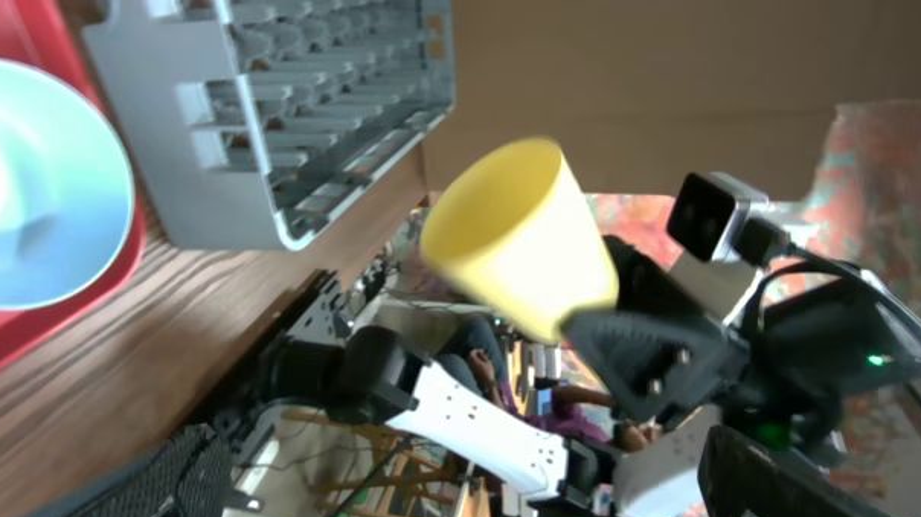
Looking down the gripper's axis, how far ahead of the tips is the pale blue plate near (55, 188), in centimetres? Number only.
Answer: 21.2
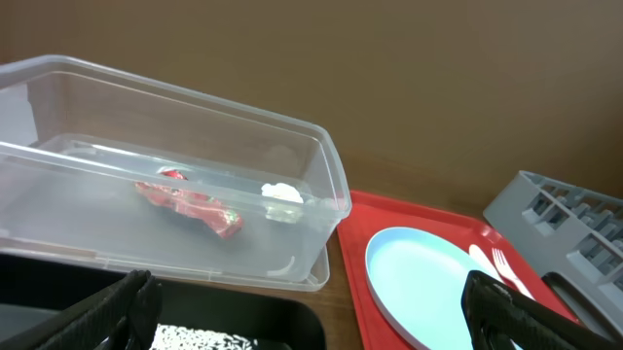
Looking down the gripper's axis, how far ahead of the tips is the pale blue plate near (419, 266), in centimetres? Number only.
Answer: 23.0
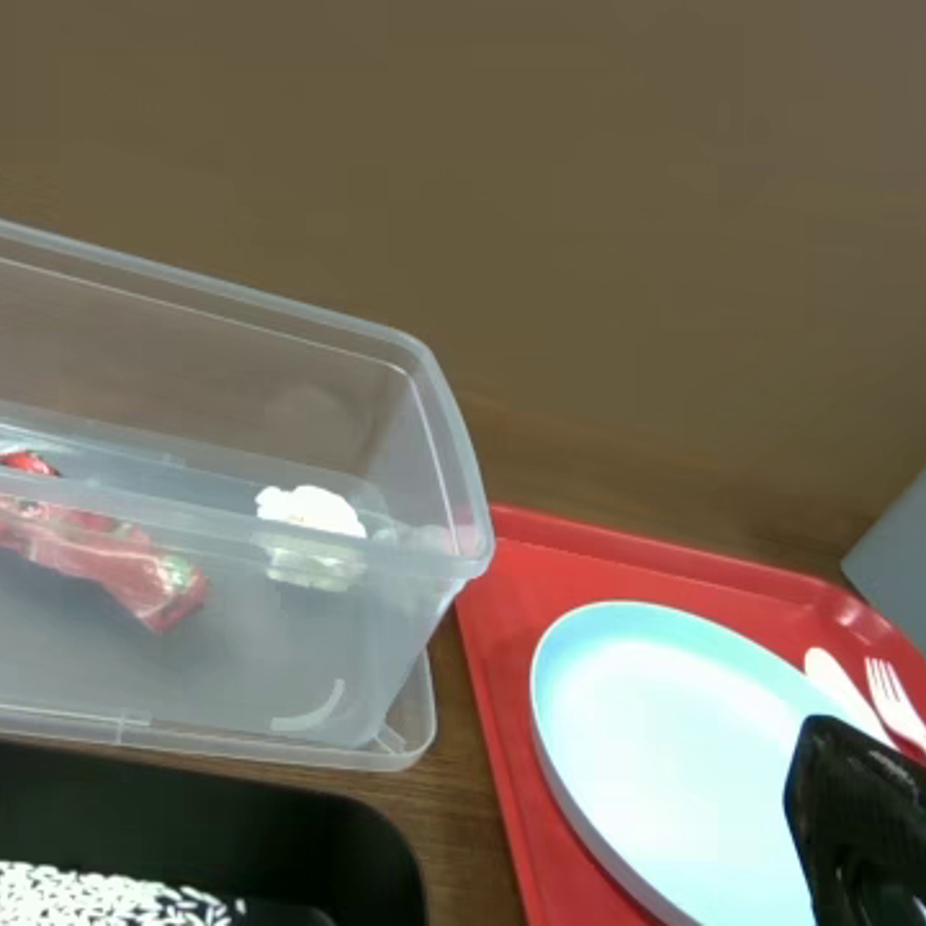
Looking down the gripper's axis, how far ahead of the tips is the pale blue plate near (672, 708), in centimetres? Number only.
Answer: 22.9
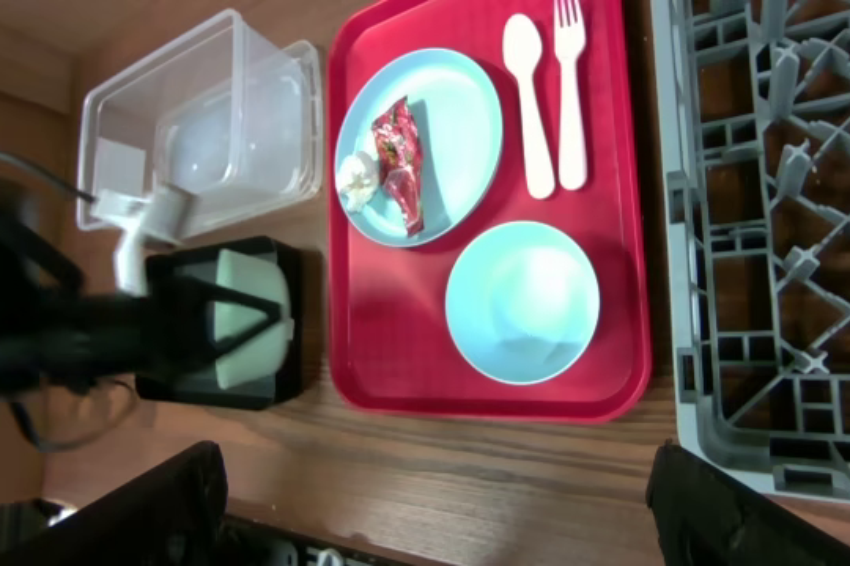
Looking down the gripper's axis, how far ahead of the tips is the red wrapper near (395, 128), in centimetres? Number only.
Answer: 43.3
